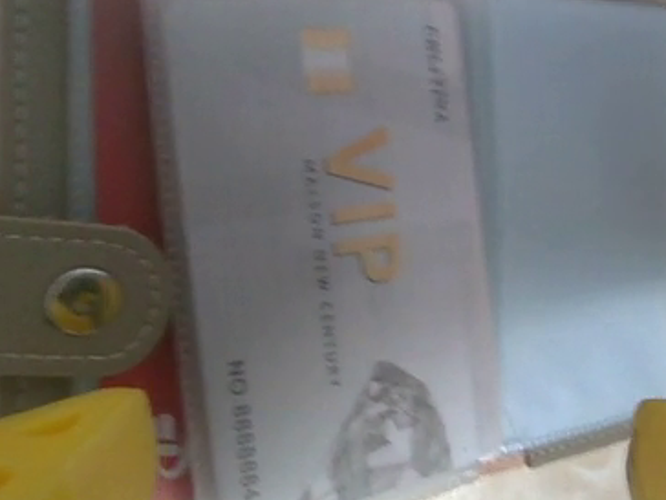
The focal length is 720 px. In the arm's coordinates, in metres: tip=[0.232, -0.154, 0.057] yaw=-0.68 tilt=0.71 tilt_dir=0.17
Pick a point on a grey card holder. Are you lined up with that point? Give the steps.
Grey card holder: at (33, 107)
Spot straight below the gripper: (299, 379)
Gap right in the picture ≈ -0.041 m
Gap up in the picture ≈ 0.044 m
Picture right, in the arm's axes = (cos(yaw), sin(yaw)) = (cos(-0.68), sin(-0.68)) = (0.778, -0.629)
Picture up, in the arm's axes = (-sin(yaw), cos(yaw)) = (0.629, 0.778)
Move = gap right · picture right + gap up · picture up = -0.041 · (0.778, -0.629) + 0.044 · (0.629, 0.778) = (-0.004, 0.060) m
Goal = tip + move = (0.232, -0.154) + (-0.004, 0.060) = (0.228, -0.094) m
Distance to move = √((-0.004)² + 0.060²) = 0.060 m
Lined up (within 0.02 m)? 0.060 ≥ 0.02, so no
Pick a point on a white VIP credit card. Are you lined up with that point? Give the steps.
White VIP credit card: at (328, 271)
Spot straight below the gripper: (299, 379)
Gap right in the picture ≈ 0.005 m
Gap up in the picture ≈ 0.018 m
Picture right, in the arm's axes = (cos(yaw), sin(yaw)) = (cos(-0.68), sin(-0.68)) = (0.778, -0.629)
Picture up, in the arm's axes = (-sin(yaw), cos(yaw)) = (0.629, 0.778)
Move = gap right · picture right + gap up · picture up = 0.005 · (0.778, -0.629) + 0.018 · (0.629, 0.778) = (0.015, 0.011) m
Goal = tip + move = (0.232, -0.154) + (0.015, 0.011) = (0.247, -0.143) m
Distance to move = √(0.015² + 0.011²) = 0.019 m
Lined up (within 0.02 m)? 0.019 < 0.02, so yes
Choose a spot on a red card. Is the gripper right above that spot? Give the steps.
Red card: at (123, 143)
Spot straight below the gripper: (299, 379)
Gap right in the picture ≈ -0.029 m
Gap up in the picture ≈ 0.039 m
Picture right, in the arm's axes = (cos(yaw), sin(yaw)) = (cos(-0.68), sin(-0.68)) = (0.778, -0.629)
Picture up, in the arm's axes = (-sin(yaw), cos(yaw)) = (0.629, 0.778)
Move = gap right · picture right + gap up · picture up = -0.029 · (0.778, -0.629) + 0.039 · (0.629, 0.778) = (0.002, 0.049) m
Goal = tip + move = (0.232, -0.154) + (0.002, 0.049) = (0.234, -0.105) m
Distance to move = √(0.002² + 0.049²) = 0.049 m
Lined up (within 0.02 m)? 0.049 ≥ 0.02, so no
